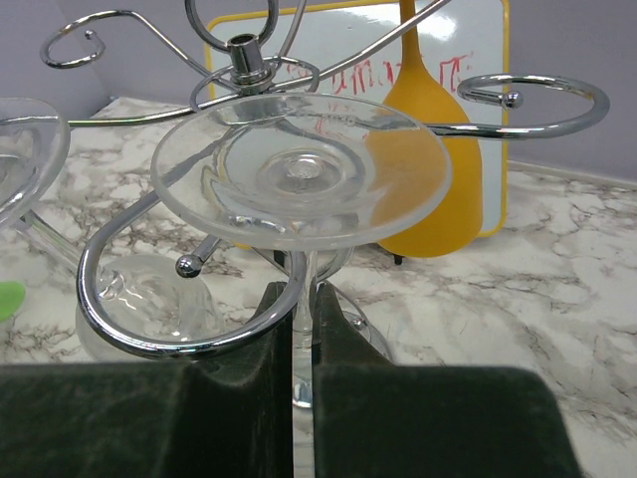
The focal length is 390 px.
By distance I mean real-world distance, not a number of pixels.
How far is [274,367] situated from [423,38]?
17.95 inches

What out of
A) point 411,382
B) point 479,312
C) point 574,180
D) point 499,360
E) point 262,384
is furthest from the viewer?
point 574,180

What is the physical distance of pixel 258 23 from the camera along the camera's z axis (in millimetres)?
451

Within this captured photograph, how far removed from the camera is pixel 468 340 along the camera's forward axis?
419mm

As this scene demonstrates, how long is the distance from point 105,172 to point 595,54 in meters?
0.759

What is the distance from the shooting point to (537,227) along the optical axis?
511 millimetres

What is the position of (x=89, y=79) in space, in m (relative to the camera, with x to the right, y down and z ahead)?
(-0.522, -0.365, 0.865)

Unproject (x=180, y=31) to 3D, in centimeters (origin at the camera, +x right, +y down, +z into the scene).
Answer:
(-25.4, -37.9, 69.6)

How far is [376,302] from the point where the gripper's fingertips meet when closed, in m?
0.325

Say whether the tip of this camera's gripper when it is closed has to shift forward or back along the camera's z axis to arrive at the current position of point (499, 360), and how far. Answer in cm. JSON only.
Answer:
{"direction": "forward", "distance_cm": 25.1}

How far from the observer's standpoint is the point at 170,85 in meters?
0.809

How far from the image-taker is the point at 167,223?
1.925ft

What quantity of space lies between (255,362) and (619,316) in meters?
0.484

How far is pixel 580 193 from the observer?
0.542 meters

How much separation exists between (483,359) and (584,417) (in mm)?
97

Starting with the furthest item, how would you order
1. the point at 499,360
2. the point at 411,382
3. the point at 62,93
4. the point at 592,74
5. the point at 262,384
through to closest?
1. the point at 62,93
2. the point at 592,74
3. the point at 499,360
4. the point at 262,384
5. the point at 411,382

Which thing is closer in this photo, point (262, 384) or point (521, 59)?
point (262, 384)

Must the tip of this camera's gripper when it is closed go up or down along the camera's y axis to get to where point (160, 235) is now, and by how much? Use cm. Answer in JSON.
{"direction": "up", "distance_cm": 2.9}

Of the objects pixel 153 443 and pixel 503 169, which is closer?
pixel 153 443

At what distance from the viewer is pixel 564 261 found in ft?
1.549

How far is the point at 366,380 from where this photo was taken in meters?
0.032

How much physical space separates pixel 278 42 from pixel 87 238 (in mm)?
400

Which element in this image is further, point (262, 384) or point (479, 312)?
point (479, 312)

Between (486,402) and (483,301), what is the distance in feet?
1.490

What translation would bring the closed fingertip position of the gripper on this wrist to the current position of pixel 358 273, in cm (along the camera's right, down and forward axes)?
(5.2, 2.0, 34.1)

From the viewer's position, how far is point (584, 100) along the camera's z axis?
1.671ft

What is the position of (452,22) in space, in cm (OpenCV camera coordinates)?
(14.6, -24.6, 43.2)
